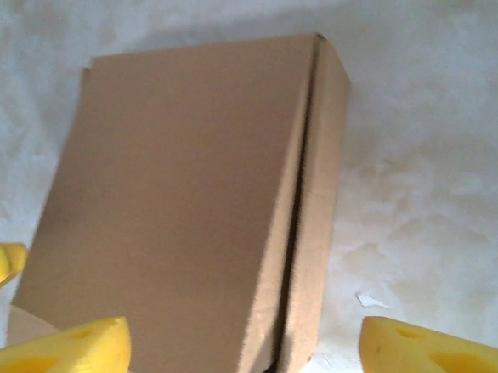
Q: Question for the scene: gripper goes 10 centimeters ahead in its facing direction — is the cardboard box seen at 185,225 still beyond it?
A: no
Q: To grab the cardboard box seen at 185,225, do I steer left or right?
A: left
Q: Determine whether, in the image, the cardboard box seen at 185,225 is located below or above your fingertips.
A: above
